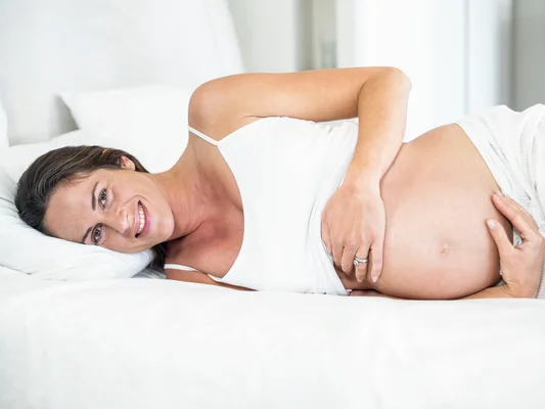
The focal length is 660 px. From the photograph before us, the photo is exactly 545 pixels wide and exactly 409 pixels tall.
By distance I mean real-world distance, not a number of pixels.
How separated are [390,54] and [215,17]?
2.57 ft

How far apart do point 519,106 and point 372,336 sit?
2783 mm

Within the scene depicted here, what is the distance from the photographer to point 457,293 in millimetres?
1121

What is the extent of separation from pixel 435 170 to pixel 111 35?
134 centimetres

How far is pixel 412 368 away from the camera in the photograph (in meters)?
0.70

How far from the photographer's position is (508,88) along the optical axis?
324 cm

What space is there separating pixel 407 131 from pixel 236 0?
0.87 metres

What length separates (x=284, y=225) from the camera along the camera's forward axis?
3.89ft

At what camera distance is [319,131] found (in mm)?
1277

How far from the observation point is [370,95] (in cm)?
125

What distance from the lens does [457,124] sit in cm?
127

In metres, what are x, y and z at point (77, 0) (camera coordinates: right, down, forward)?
(-0.60, -0.62, 2.02)

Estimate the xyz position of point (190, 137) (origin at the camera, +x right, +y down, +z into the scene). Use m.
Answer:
(-0.17, -0.14, 1.39)

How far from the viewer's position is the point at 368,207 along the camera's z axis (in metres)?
1.08

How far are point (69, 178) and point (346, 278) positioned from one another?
1.89ft

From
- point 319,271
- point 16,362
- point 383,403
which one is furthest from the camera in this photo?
point 319,271

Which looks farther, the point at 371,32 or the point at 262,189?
the point at 371,32

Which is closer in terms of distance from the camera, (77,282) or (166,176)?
(77,282)

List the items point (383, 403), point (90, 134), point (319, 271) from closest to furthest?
1. point (383, 403)
2. point (319, 271)
3. point (90, 134)

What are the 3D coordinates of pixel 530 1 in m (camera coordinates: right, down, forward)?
(1.23, -0.97, 3.12)

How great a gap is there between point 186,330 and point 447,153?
0.60m

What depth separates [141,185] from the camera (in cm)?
132
